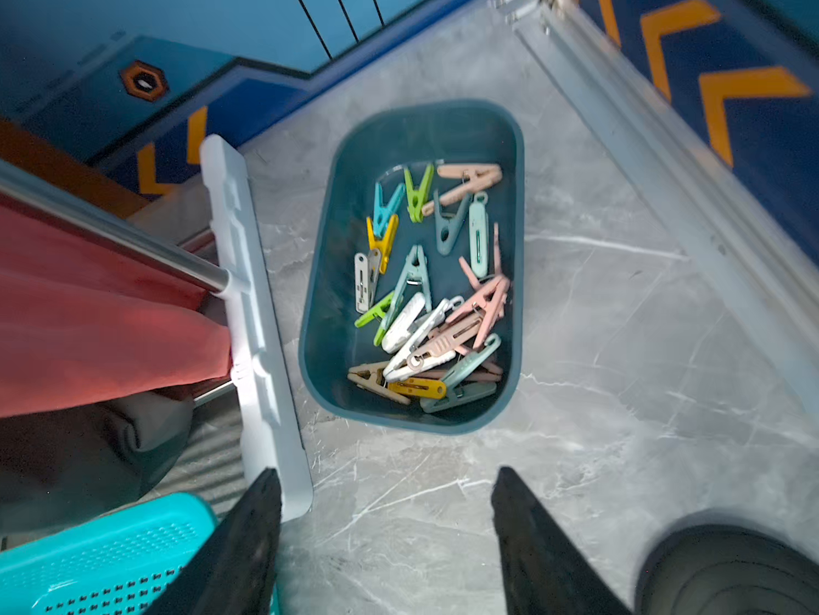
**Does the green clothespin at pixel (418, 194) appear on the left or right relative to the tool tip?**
Right.

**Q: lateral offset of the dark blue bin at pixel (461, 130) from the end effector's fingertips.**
Right: 6.4 cm.

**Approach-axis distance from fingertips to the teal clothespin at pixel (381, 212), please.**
28.8 cm.

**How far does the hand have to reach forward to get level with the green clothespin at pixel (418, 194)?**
28.9 cm.

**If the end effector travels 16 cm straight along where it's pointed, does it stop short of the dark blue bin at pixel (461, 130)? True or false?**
True.

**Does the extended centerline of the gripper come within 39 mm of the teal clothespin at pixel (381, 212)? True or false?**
True.

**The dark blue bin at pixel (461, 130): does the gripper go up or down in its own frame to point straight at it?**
Up.

